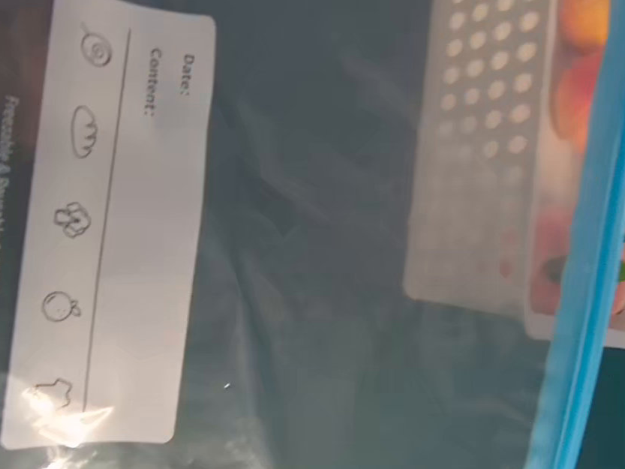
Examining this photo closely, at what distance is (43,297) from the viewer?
15.8 centimetres

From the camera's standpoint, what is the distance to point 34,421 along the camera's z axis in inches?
6.32

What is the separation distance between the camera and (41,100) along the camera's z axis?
0.15m

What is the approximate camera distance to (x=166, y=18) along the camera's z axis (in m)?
0.17

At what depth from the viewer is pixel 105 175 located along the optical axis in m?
0.17

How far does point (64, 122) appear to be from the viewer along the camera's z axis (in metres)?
0.16

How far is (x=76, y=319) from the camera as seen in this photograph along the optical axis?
16.3cm
